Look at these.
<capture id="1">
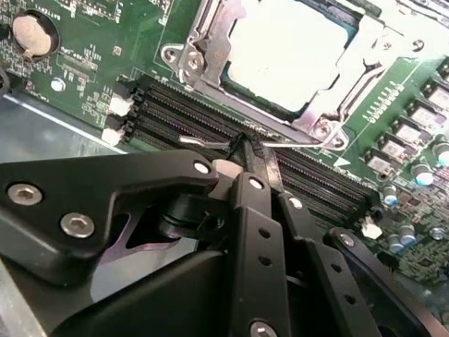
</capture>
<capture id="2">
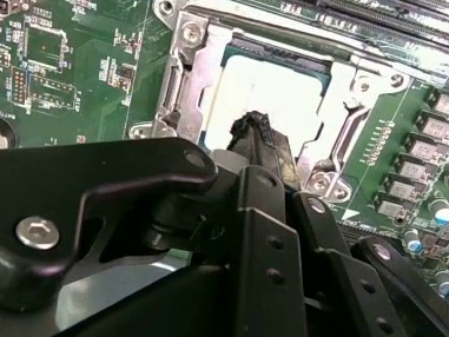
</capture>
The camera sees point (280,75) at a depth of 183 mm.
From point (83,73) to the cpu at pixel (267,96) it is 78 mm.
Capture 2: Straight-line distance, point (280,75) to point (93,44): 77 mm.
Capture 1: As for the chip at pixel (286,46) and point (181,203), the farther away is the chip at pixel (286,46).
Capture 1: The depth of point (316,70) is 163 mm.
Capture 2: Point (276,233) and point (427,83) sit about 123 mm from each other.
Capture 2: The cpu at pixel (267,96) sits 187 mm from the camera.
